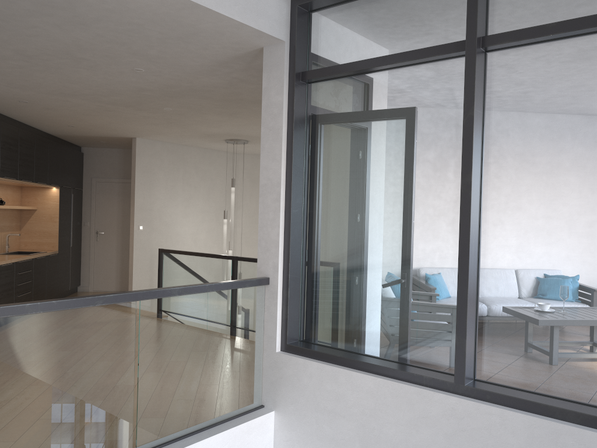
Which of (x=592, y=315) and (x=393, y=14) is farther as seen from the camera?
(x=393, y=14)

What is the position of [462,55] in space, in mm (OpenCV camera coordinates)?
(910, -940, 2879)

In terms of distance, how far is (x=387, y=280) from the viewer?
3.17 metres

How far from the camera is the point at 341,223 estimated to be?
3.38m

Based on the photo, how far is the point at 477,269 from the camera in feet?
9.25

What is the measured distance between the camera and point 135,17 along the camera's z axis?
314cm

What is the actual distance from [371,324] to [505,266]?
914 mm

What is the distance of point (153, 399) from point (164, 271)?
4704mm

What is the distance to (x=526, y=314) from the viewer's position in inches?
105

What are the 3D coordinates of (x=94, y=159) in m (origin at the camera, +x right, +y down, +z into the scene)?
(-3.81, -1.21, 9.68)

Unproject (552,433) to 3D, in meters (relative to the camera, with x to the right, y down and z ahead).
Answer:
(1.19, 0.98, 2.42)

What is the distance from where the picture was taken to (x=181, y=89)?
4.92 metres

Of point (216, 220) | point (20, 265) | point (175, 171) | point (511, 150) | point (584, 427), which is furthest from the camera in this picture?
point (216, 220)

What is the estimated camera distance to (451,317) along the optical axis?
2910 millimetres

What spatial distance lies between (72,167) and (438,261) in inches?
308

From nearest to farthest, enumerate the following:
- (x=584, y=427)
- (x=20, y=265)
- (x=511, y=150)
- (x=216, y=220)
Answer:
(x=584, y=427) → (x=511, y=150) → (x=20, y=265) → (x=216, y=220)

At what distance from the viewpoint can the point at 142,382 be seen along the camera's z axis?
2.81 meters

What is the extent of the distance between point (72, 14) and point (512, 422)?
3344 mm

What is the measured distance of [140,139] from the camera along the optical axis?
8262 mm

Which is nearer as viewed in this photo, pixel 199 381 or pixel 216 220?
pixel 199 381

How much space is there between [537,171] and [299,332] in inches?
73.0

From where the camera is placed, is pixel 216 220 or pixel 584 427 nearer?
pixel 584 427

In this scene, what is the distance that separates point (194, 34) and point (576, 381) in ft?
9.82
